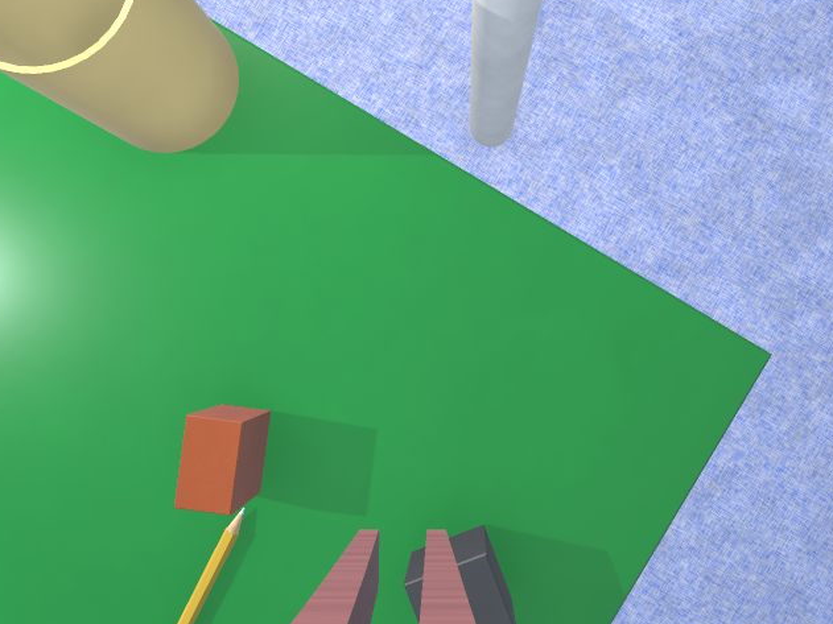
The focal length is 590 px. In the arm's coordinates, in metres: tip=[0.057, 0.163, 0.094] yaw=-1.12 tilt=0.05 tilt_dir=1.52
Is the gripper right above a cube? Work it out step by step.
Cube: pixel (475, 585)
Spot straight below the gripper: (436, 434)
Error right in the image ≈ 0.023 m
Error up in the image ≈ -0.069 m
Image right, in the arm's axes = (cos(yaw), sin(yaw)) = (cos(-1.12), sin(-1.12)) = (0.436, -0.900)
Image up, in the arm's axes = (-sin(yaw), cos(yaw)) = (0.900, 0.436)
Move = error right × image right + error up × image up = 0.023 × (0.436, -0.900) + (-0.069) × (0.900, 0.436) = (-0.052, -0.051) m
New position = tip + move = (0.057, 0.163) + (-0.052, -0.051) = (0.005, 0.112) m
Distance to move = √((-0.052)² + (-0.051)²) = 0.073 m
Lined up (within 0.02 m)? 0.073 ≥ 0.02, so no
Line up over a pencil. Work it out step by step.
Pencil: pixel (199, 595)
Spot straight below the gripper: (436, 434)
Error right in the image ≈ -0.135 m
Error up in the image ≈ -0.093 m
Image right, in the arm's axes = (cos(yaw), sin(yaw)) = (cos(-1.12), sin(-1.12)) = (0.436, -0.900)
Image up, in the arm's axes = (-sin(yaw), cos(yaw)) = (0.900, 0.436)
Move = error right × image right + error up × image up = -0.135 × (0.436, -0.900) + (-0.093) × (0.900, 0.436) = (-0.143, 0.081) m
New position = tip + move = (0.057, 0.163) + (-0.143, 0.081) = (-0.086, 0.244) m
Distance to move = √((-0.143)² + 0.081²) = 0.164 m
Lined up before moving (within 0.02 m)? 0.164 ≥ 0.02, so no
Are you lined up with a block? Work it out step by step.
Block: pixel (222, 458)
Spot straight below the gripper: (436, 434)
Error right in the image ≈ -0.109 m
Error up in the image ≈ -0.006 m
Image right, in the arm's axes = (cos(yaw), sin(yaw)) = (cos(-1.12), sin(-1.12)) = (0.436, -0.900)
Image up, in the arm's axes = (-sin(yaw), cos(yaw)) = (0.900, 0.436)
Move = error right × image right + error up × image up = -0.109 × (0.436, -0.900) + (-0.006) × (0.900, 0.436) = (-0.053, 0.095) m
New position = tip + move = (0.057, 0.163) + (-0.053, 0.095) = (0.004, 0.258) m
Distance to move = √((-0.053)² + 0.095²) = 0.109 m
Lined up (within 0.02 m)? 0.109 ≥ 0.02, so no
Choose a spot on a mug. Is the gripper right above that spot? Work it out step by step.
Mug: pixel (133, 69)
Spot straight below the gripper: (436, 434)
Error right in the image ≈ -0.135 m
Error up in the image ≈ 0.179 m
Image right, in the arm's axes = (cos(yaw), sin(yaw)) = (cos(-1.12), sin(-1.12)) = (0.436, -0.900)
Image up, in the arm's axes = (-sin(yaw), cos(yaw)) = (0.900, 0.436)
Move = error right × image right + error up × image up = -0.135 × (0.436, -0.900) + 0.179 × (0.900, 0.436) = (0.102, 0.200) m
New position = tip + move = (0.057, 0.163) + (0.102, 0.200) = (0.159, 0.363) m
Distance to move = √(0.102² + 0.200²) = 0.225 m
Lined up (within 0.02 m)? 0.225 ≥ 0.02, so no
